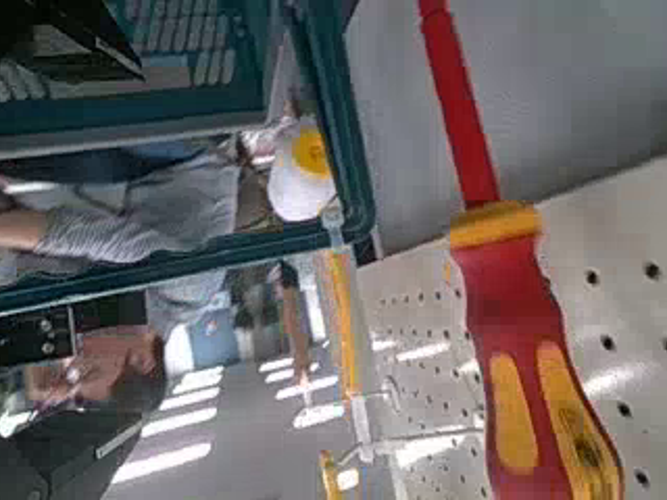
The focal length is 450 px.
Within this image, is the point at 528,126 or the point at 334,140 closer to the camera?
the point at 334,140

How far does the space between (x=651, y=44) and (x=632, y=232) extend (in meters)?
0.08

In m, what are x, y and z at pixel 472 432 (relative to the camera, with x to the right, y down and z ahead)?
(0.091, 0.119, 0.288)

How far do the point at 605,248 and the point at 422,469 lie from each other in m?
0.32

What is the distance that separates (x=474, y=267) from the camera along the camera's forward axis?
0.11 meters

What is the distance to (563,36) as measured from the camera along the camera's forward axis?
0.22m

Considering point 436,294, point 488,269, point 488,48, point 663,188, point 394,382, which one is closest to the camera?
point 488,269

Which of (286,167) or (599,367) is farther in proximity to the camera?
(286,167)

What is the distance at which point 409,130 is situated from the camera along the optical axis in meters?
0.40

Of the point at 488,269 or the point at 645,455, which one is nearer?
the point at 488,269

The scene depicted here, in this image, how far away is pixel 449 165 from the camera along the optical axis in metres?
0.34

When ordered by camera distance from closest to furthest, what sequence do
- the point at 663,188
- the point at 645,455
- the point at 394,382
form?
the point at 663,188 < the point at 645,455 < the point at 394,382

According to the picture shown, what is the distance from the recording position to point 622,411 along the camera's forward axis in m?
0.19

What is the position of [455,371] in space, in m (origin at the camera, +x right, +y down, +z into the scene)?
(0.090, 0.090, 0.328)

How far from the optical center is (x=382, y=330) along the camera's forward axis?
45.7 centimetres

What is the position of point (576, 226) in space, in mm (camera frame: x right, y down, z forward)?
(108, -11, 194)

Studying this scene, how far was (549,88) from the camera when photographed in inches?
9.19

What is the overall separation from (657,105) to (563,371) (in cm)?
14.3

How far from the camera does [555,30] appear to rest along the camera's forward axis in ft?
0.73

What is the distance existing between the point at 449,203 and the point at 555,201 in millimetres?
148

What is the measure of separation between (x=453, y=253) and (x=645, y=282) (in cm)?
10.3

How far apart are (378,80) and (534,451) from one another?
0.40 meters

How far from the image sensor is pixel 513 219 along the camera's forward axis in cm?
10.5
